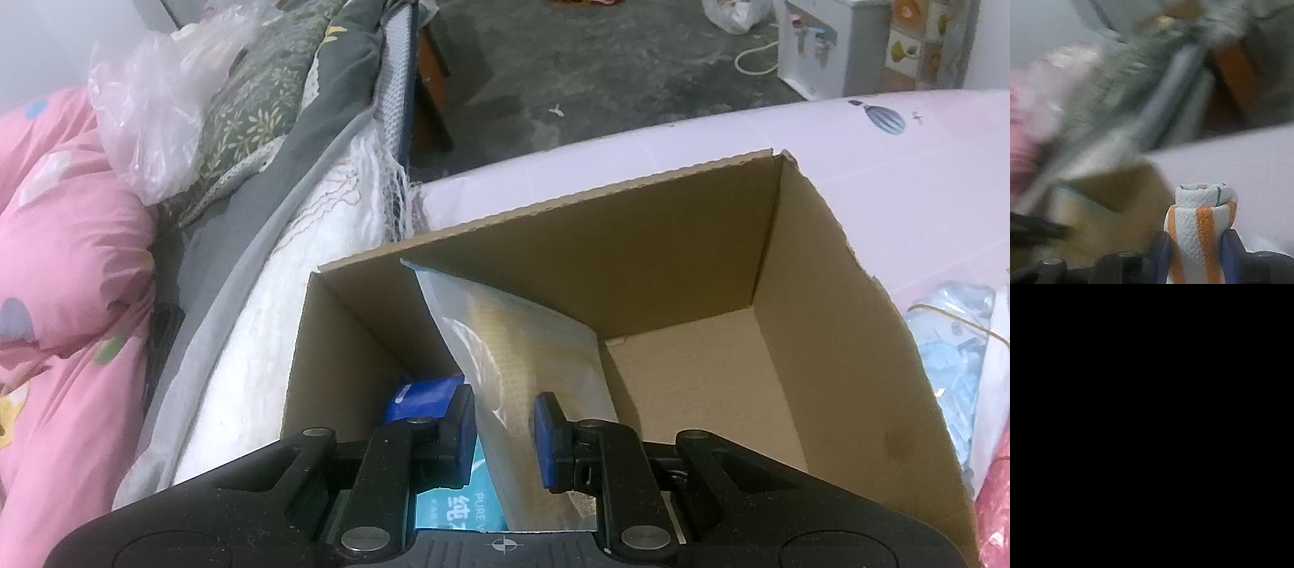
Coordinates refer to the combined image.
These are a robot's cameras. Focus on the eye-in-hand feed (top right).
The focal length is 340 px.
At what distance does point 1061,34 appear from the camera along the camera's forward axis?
2.992m

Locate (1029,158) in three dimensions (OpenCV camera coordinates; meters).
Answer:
(-0.288, 0.037, 0.776)

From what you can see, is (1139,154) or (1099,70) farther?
(1099,70)

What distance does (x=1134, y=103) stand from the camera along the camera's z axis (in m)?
0.786

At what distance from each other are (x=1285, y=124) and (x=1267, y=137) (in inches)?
34.15

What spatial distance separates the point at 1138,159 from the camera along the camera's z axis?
676 mm

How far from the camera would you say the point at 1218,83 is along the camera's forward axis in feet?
4.445

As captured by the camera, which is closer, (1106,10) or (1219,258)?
(1219,258)

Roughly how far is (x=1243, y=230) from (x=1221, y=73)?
106.1 cm

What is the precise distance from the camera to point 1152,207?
0.354 metres

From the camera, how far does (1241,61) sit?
5.260ft

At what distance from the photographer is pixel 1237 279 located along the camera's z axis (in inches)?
3.42

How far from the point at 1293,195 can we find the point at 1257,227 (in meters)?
0.055

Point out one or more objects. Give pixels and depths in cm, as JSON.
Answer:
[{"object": "orange-striped rolled cloth", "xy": [1199, 256], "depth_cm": 12.2}]

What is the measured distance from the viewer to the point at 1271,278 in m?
0.078

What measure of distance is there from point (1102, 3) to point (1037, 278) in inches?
128.63

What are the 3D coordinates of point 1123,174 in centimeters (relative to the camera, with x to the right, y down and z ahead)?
(-3.3, 3.6, 39.4)

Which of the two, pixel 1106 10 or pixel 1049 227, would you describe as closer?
pixel 1049 227
